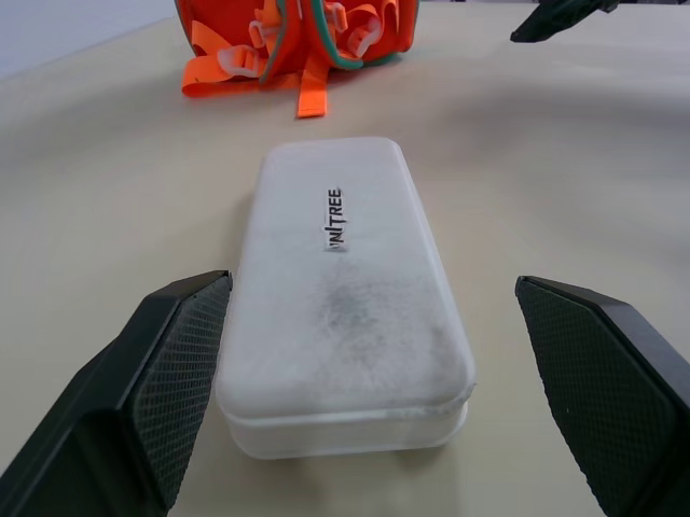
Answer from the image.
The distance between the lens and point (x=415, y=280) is 0.140m.
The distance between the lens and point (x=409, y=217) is 0.170m.
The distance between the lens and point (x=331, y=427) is 0.112m.
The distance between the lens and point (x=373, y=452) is 0.134m.
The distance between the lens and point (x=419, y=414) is 0.110m.
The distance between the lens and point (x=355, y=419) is 0.110m.
